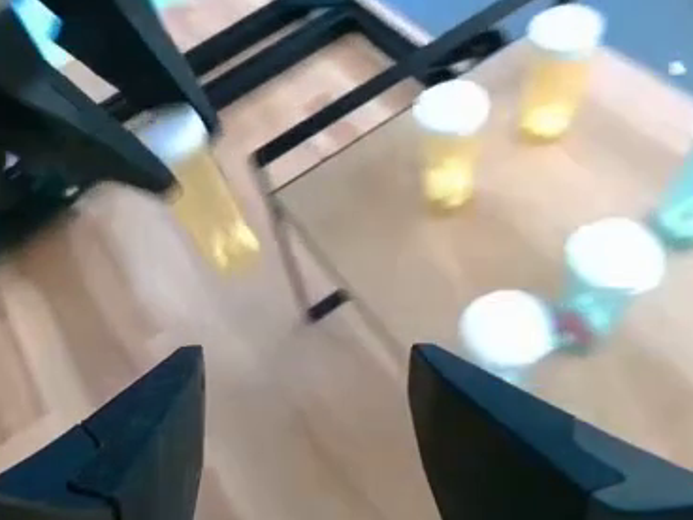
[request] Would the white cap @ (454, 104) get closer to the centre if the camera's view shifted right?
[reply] yes
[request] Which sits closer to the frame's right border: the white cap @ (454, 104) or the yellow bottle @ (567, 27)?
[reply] the yellow bottle
